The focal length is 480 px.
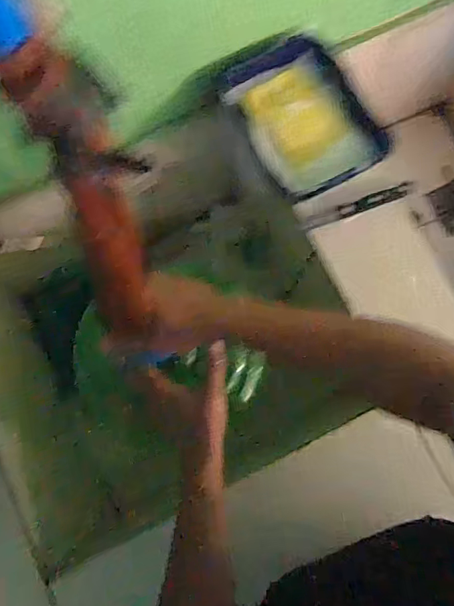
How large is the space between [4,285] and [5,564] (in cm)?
37.9

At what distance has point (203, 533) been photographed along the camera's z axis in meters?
0.494

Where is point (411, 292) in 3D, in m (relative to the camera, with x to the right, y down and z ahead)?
(0.246, -0.014, 0.642)

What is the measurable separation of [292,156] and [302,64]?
0.123 m

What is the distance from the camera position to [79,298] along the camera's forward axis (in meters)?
0.769

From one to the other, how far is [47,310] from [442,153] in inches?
34.85

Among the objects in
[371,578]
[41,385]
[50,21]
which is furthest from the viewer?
[41,385]

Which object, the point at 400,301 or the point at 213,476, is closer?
the point at 213,476

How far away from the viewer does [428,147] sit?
1062mm

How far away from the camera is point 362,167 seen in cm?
60.4

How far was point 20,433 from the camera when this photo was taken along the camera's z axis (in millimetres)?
652

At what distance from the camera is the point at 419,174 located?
3.508ft

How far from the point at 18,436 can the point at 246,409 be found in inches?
12.21

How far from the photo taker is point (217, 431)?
522 mm

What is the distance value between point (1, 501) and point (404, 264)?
0.614 meters

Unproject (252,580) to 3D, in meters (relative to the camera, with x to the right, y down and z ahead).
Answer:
(0.034, 0.378, 0.658)

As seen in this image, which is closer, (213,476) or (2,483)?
(213,476)

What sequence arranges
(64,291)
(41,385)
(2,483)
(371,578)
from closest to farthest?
(371,578) → (2,483) → (41,385) → (64,291)

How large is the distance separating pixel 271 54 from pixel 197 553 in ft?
1.984

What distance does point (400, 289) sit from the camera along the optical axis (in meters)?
0.645

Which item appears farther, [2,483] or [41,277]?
[41,277]

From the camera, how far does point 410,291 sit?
2.107 feet

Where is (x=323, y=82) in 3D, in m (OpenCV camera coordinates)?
(0.124, -0.283, 0.619)
